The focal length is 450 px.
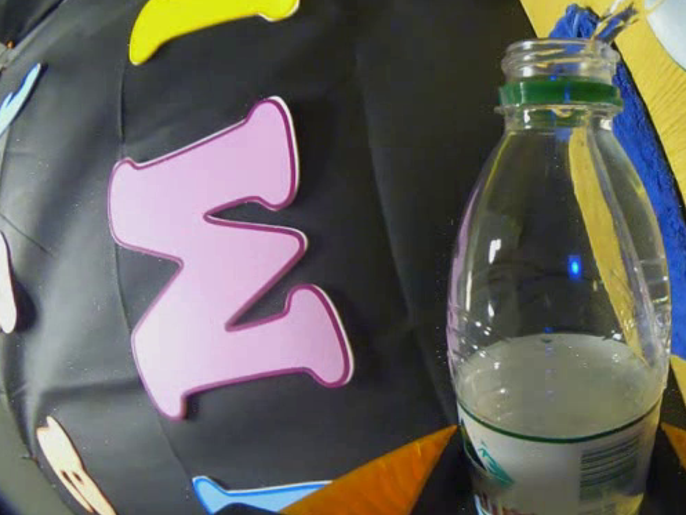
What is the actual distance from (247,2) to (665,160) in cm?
61.7

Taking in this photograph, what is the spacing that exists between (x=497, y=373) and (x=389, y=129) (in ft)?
1.46

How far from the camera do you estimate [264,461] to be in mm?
471

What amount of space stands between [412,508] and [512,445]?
32 millimetres

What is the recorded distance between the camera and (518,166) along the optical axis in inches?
3.45

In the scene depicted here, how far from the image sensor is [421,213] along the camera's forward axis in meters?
0.47

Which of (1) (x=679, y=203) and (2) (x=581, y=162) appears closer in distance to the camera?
(2) (x=581, y=162)

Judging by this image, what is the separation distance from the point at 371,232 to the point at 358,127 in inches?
5.48

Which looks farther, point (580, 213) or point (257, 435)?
point (257, 435)

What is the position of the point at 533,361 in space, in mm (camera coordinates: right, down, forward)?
(39, 26, 88)

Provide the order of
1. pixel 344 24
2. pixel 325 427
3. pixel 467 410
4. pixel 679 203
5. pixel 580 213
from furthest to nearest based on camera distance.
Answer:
pixel 344 24 > pixel 325 427 > pixel 679 203 > pixel 467 410 > pixel 580 213

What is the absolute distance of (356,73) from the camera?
0.51 m

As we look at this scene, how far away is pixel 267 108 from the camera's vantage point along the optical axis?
1.713ft

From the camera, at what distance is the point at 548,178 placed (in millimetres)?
84

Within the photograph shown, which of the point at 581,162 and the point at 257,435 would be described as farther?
the point at 257,435

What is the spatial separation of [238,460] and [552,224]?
521 millimetres

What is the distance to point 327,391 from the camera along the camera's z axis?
0.46 m

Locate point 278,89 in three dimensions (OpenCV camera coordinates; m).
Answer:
(-0.100, -0.228, 0.530)

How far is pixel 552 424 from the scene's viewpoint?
3.36 inches

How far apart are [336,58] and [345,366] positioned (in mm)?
406

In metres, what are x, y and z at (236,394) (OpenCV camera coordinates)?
(-0.137, 0.169, 0.485)

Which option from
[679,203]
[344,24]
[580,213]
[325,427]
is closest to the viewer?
[580,213]

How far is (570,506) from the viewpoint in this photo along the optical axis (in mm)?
88
